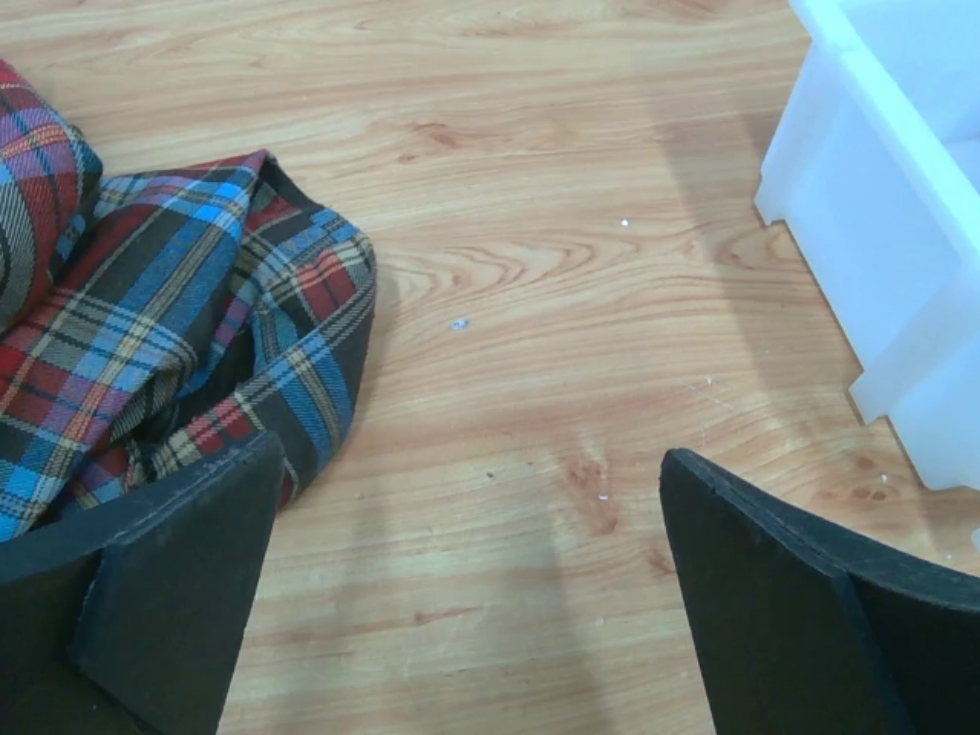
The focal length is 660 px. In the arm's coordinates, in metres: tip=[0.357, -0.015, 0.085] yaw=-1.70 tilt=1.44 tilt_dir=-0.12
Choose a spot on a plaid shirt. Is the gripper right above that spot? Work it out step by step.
Plaid shirt: at (81, 322)
Spot straight below the gripper: (491, 555)
Offset right in the picture ≈ -0.115 m
Offset up in the picture ≈ 0.050 m
Picture right, in the arm's axes = (cos(yaw), sin(yaw)) = (cos(-1.70), sin(-1.70)) = (-0.129, -0.992)
Picture up, in the arm's axes = (-sin(yaw), cos(yaw)) = (0.992, -0.129)
Move = offset right × picture right + offset up × picture up = -0.115 × (-0.129, -0.992) + 0.050 × (0.992, -0.129) = (0.064, 0.108) m
Target = tip + move = (0.357, -0.015) + (0.064, 0.108) = (0.421, 0.093) m
Length of the move = √(0.064² + 0.108²) = 0.126 m
Lined up (within 0.02 m)? 0.126 ≥ 0.02, so no
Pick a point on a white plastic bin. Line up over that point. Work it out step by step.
White plastic bin: at (937, 184)
Spot straight below the gripper: (491, 555)
Offset right in the picture ≈ 0.124 m
Offset up in the picture ≈ 0.073 m
Picture right, in the arm's axes = (cos(yaw), sin(yaw)) = (cos(-1.70), sin(-1.70)) = (-0.129, -0.992)
Picture up, in the arm's axes = (-sin(yaw), cos(yaw)) = (0.992, -0.129)
Move = offset right × picture right + offset up × picture up = 0.124 × (-0.129, -0.992) + 0.073 × (0.992, -0.129) = (0.056, -0.132) m
Target = tip + move = (0.357, -0.015) + (0.056, -0.132) = (0.413, -0.147) m
Length of the move = √(0.056² + (-0.132)²) = 0.143 m
Lined up already (within 0.02 m)? 0.143 ≥ 0.02, so no
